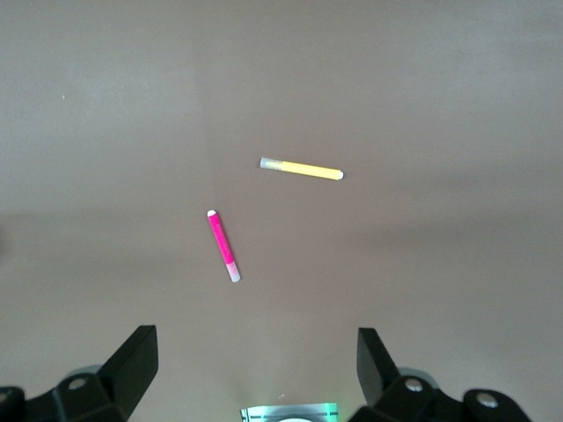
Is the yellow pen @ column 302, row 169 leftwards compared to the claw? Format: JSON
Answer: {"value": false}
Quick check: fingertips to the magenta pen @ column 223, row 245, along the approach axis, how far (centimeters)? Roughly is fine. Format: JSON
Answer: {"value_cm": 42}
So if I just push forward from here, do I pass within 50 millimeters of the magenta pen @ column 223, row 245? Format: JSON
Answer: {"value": false}
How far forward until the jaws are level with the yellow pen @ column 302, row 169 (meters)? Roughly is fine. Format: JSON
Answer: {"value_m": 0.39}
